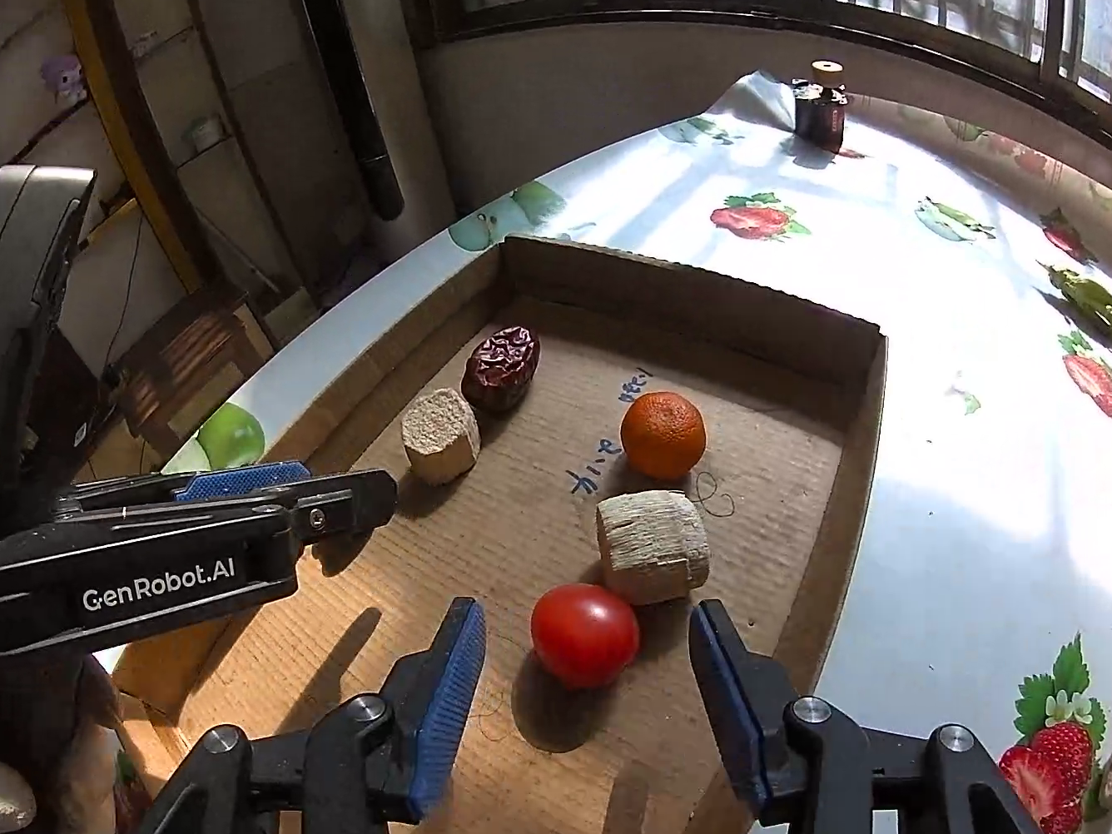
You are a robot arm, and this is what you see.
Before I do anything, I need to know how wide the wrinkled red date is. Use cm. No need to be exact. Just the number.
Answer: 3
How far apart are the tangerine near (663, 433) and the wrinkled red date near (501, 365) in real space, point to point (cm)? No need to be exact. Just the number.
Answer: 7
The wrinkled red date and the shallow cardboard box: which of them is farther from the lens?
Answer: wrinkled red date
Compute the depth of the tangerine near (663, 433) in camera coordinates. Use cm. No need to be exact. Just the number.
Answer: 17
